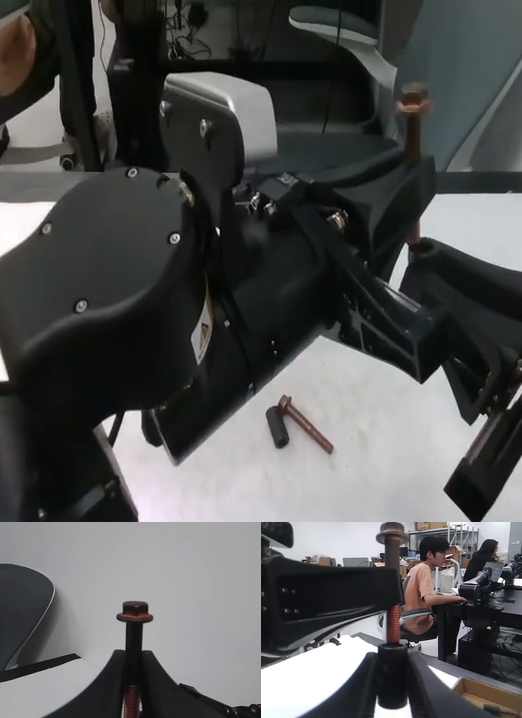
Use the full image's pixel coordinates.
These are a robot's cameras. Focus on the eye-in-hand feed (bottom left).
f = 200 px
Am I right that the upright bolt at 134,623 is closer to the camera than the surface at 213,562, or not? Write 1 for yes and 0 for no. 1
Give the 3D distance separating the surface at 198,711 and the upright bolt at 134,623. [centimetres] Estimated: 5 centimetres.
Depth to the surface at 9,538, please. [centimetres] About 100 centimetres from the camera.
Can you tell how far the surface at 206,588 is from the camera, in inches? Estimated at 22 inches.
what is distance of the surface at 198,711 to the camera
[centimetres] That's 6 centimetres.
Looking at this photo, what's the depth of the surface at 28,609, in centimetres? Roughly 82 centimetres from the viewpoint.
